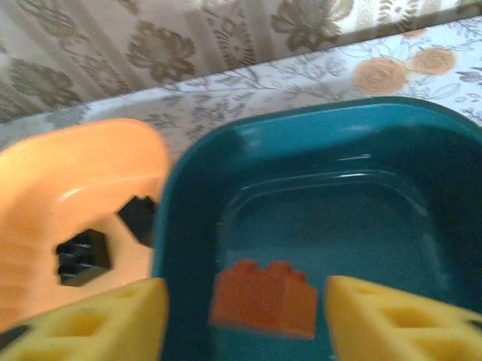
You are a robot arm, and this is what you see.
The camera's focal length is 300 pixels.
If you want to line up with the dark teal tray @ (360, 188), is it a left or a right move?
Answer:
Right.
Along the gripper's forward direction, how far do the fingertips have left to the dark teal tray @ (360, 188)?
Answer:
Approximately 10.4 centimeters.
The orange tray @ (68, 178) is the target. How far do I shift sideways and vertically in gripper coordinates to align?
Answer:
Left 14.8 centimeters; down 3.1 centimeters.
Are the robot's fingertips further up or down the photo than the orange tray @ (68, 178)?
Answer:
Down.
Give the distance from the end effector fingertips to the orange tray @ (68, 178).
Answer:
Approximately 21.6 centimeters.
